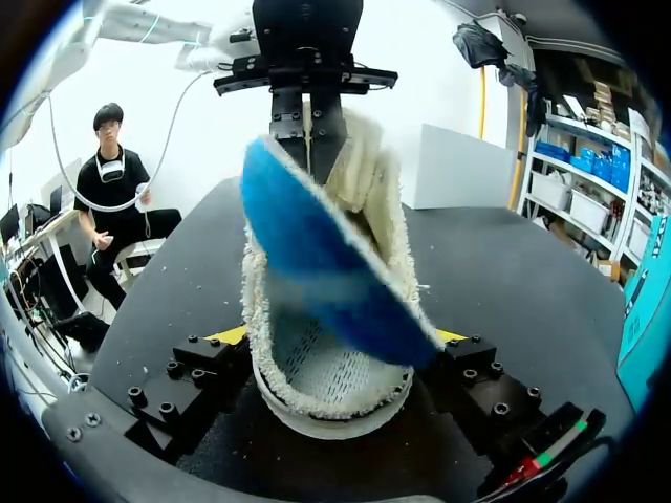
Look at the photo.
What depth does the camera see the spot at [195, 141] at?
About 42.6 inches
ok so the spot at [428, 100] and the spot at [509, 216], which one is further away from the camera in this shot
The spot at [428, 100]
From where the camera stands, is the spot at [466, 143] or the spot at [498, 262] closer?
The spot at [498, 262]
Is the spot at [439, 310] in excess of 7 inches from the lens?
No
Check whether the distance from the camera to the spot at [172, 257] exceeds 4 inches.
Yes
